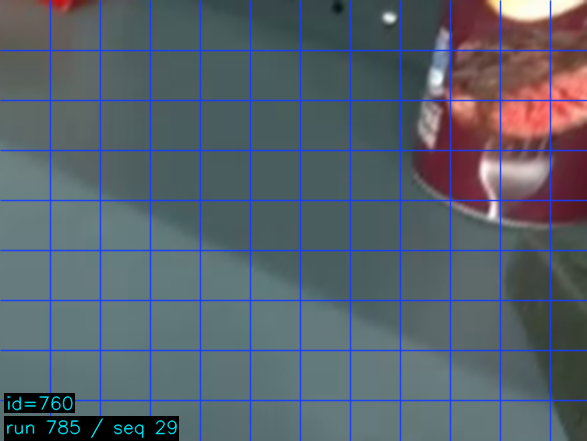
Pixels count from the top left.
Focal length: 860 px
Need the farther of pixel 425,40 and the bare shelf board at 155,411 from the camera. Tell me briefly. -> Pixel 425,40, I'd say.
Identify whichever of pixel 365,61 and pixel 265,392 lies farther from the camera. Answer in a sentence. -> That would be pixel 365,61.
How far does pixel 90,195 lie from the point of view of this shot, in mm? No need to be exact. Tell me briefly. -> 284 mm or so.
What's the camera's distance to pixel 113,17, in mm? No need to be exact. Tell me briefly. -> Roughly 396 mm from the viewpoint.
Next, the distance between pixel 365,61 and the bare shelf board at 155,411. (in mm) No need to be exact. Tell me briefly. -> Somewhere around 212 mm.
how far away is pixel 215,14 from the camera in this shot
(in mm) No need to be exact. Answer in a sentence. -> I'd estimate 406 mm.
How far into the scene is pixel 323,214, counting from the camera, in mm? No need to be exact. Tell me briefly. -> Maybe 294 mm.
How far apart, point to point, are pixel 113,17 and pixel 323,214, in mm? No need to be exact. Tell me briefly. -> Roughly 165 mm.
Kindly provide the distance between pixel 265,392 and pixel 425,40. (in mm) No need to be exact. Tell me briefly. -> Best guess: 193 mm.
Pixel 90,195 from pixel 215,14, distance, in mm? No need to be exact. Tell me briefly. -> roughly 153 mm
